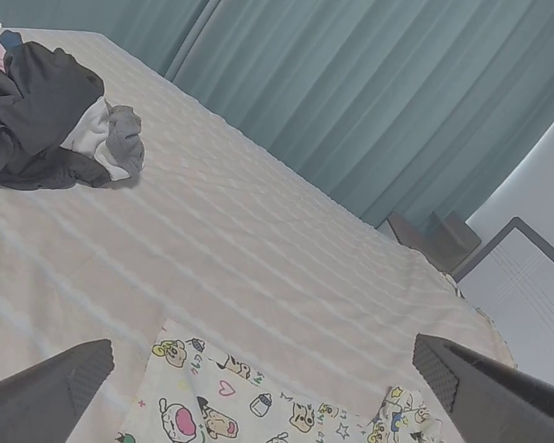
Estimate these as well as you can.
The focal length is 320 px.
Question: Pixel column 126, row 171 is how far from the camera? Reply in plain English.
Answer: The estimated depth of pixel column 126, row 171 from the camera is 51.4 cm.

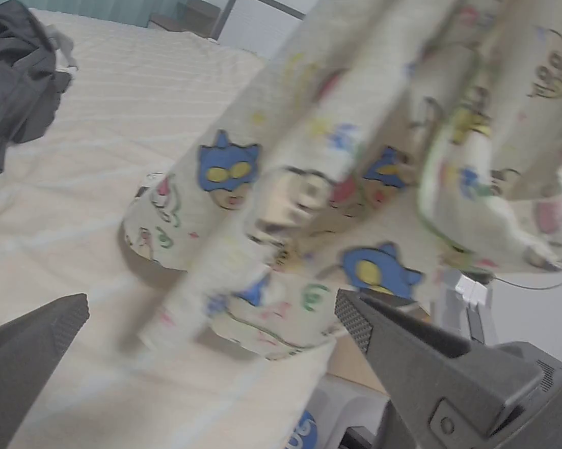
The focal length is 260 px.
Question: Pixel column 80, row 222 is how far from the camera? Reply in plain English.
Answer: The estimated depth of pixel column 80, row 222 from the camera is 24.2 cm.

